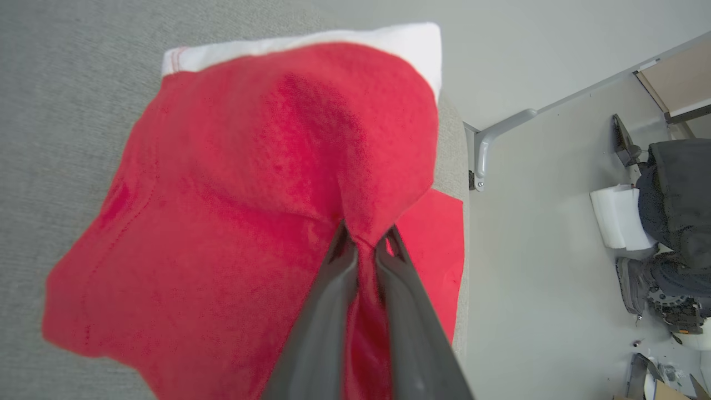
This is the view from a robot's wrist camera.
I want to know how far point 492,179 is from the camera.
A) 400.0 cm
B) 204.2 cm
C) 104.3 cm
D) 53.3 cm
C
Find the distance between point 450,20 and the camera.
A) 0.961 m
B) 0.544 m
B
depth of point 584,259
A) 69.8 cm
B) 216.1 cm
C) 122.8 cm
C
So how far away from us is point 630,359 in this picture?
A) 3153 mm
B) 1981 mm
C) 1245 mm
C
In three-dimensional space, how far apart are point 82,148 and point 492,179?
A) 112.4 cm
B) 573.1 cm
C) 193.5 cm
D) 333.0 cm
A
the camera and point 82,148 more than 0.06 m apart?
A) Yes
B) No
A
